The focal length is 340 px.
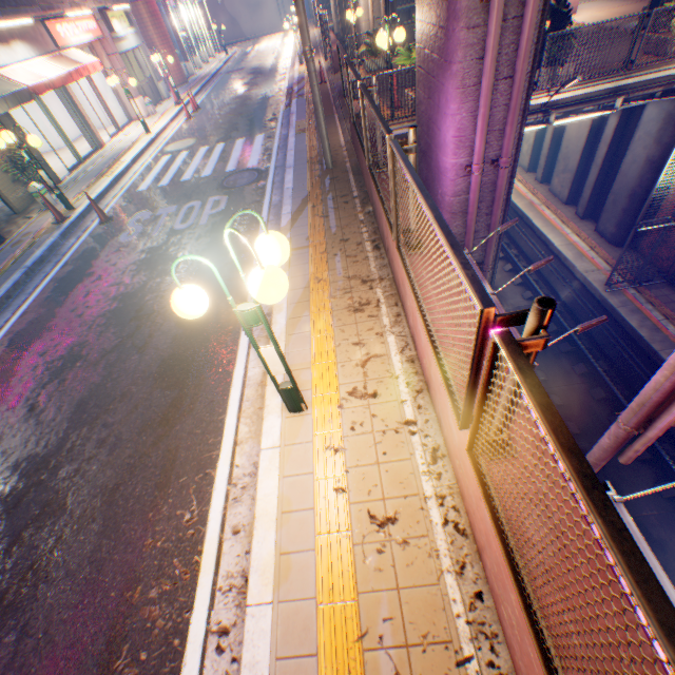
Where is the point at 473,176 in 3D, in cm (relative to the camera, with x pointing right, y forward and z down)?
(274, 683, -326)

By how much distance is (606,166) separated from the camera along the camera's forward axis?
13.6m

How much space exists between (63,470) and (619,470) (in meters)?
12.6

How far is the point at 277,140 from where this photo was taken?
39.3 ft

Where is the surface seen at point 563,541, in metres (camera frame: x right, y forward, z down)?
(0.81, 1.21, 0.73)

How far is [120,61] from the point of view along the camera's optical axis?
53.5 ft

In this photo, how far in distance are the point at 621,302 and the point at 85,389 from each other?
610 inches

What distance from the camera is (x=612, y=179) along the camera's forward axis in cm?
1361

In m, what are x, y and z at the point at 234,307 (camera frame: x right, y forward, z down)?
(-0.85, 2.79, -0.25)

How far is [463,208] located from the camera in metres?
7.66

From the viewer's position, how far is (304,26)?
680 centimetres

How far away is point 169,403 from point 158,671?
2.80 metres

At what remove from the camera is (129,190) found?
11188 mm

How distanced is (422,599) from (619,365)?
12624mm

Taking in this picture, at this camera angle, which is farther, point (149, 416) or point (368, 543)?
point (149, 416)

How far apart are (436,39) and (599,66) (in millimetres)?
7400

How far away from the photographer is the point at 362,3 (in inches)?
597

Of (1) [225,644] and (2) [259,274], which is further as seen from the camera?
(1) [225,644]

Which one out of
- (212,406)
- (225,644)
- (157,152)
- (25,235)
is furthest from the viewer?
(157,152)

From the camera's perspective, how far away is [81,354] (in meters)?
5.79

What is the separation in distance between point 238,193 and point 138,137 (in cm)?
990

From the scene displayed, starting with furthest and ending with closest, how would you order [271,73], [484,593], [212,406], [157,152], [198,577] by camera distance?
[271,73] → [157,152] → [212,406] → [198,577] → [484,593]

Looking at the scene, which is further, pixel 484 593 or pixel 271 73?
pixel 271 73
